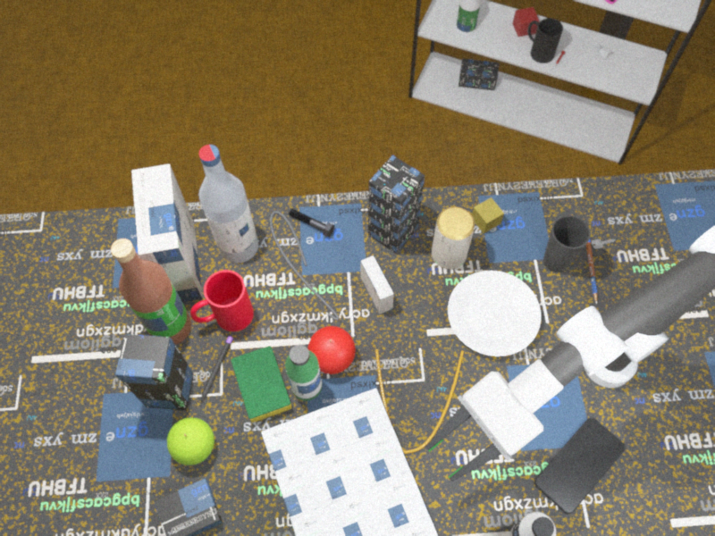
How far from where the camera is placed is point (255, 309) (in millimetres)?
1346

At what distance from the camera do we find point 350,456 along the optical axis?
1.170 metres

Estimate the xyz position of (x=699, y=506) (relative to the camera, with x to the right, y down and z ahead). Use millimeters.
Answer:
(550, 384, 1187)

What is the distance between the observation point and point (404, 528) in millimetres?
1121

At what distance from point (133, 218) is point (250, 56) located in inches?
55.81

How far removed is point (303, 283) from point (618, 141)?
156.1cm

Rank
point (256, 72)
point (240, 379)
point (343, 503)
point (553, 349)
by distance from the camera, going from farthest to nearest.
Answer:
point (256, 72), point (240, 379), point (343, 503), point (553, 349)

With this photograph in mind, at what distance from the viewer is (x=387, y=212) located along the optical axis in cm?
128.6

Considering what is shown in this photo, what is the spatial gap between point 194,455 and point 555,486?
58.3 centimetres

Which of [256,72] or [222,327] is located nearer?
[222,327]

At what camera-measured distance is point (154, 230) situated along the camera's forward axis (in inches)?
46.82

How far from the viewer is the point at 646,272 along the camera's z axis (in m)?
1.374

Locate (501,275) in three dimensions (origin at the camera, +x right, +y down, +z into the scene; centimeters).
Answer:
(26.4, 1.4, 135.1)

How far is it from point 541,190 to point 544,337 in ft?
1.016

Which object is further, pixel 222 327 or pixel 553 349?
pixel 222 327

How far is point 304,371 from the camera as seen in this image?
3.789 ft

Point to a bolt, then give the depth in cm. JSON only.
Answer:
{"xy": [313, 222], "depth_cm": 140.4}

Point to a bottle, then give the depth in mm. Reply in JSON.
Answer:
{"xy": [303, 372], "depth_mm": 1157}

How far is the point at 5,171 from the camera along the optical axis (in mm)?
2465
